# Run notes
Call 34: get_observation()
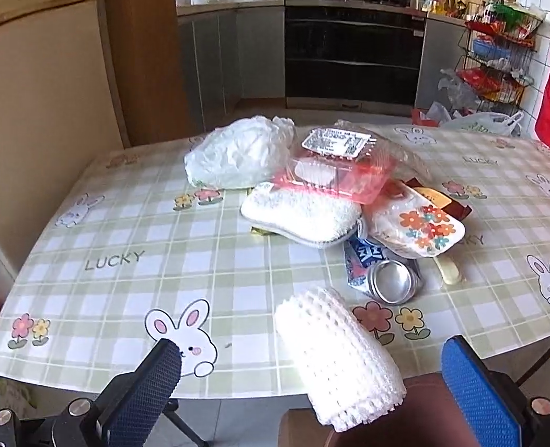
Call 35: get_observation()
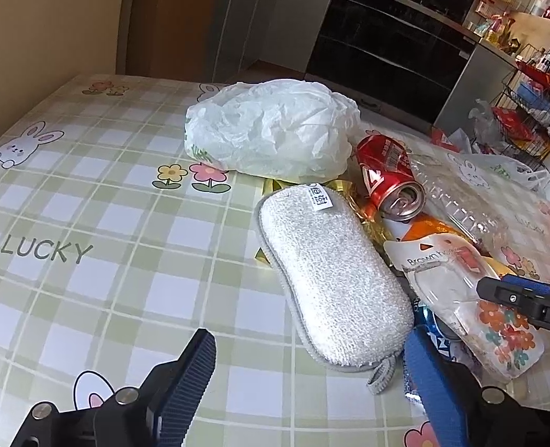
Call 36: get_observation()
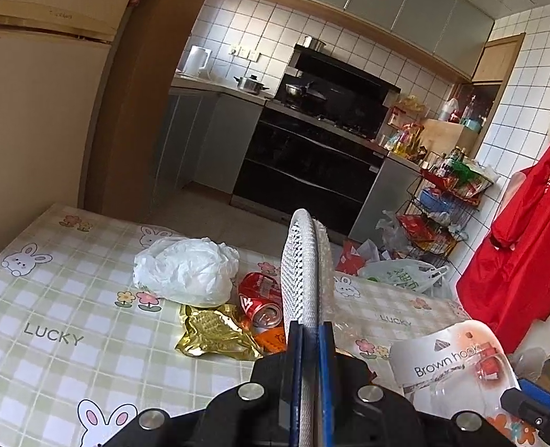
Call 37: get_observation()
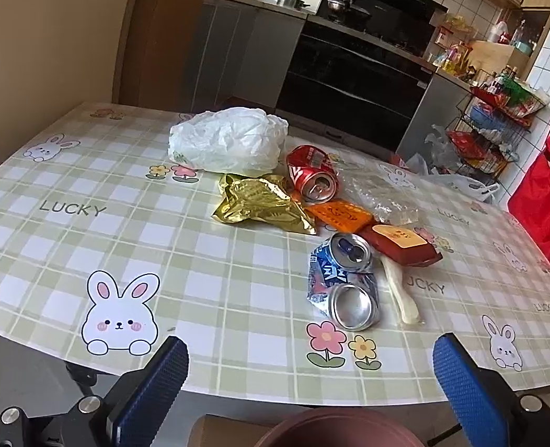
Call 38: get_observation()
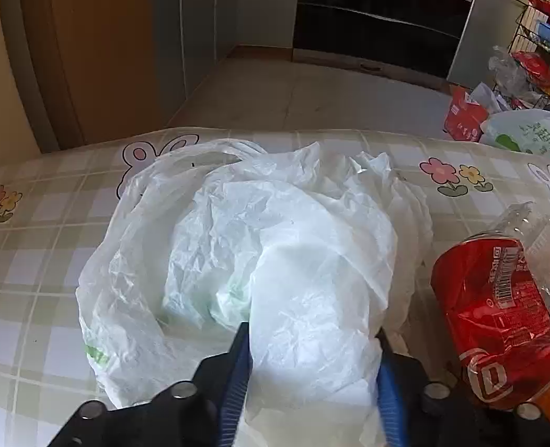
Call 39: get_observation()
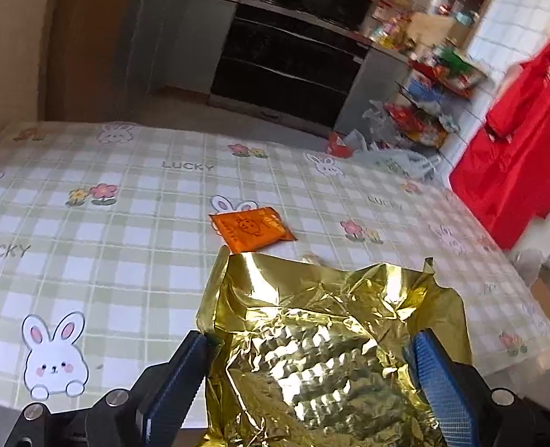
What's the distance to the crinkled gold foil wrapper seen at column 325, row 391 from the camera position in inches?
roughly 3.8 inches

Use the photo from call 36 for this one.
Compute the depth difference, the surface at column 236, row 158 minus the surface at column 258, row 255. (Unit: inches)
roughly 57.0 inches

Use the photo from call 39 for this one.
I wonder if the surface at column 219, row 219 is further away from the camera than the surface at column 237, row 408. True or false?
true

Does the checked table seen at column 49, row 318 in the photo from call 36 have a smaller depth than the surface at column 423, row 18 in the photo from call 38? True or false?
true

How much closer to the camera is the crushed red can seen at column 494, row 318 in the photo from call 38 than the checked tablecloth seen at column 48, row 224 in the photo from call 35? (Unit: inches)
4.1 inches

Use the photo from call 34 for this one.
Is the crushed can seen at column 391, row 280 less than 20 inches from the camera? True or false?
true

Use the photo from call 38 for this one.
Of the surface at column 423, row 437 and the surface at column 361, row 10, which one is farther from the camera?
the surface at column 361, row 10

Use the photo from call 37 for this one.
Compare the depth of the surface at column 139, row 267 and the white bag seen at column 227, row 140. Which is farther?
the white bag seen at column 227, row 140

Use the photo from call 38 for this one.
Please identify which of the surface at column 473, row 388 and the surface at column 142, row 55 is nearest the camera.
the surface at column 473, row 388

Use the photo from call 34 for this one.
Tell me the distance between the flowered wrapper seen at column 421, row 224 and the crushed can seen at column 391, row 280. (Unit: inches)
roughly 3.3 inches

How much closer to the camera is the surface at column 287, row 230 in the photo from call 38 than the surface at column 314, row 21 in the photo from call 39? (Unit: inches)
64.2 inches

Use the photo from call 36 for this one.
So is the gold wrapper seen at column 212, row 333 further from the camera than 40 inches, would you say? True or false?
false

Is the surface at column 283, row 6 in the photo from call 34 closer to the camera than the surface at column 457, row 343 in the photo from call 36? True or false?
false

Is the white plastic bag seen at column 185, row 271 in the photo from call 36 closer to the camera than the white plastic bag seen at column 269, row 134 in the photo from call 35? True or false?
false

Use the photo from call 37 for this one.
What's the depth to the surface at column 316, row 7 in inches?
roughly 83.6 inches

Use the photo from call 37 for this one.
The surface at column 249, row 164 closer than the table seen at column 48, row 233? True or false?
false

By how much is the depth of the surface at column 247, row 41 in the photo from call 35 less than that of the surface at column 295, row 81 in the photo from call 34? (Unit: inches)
20.8 inches

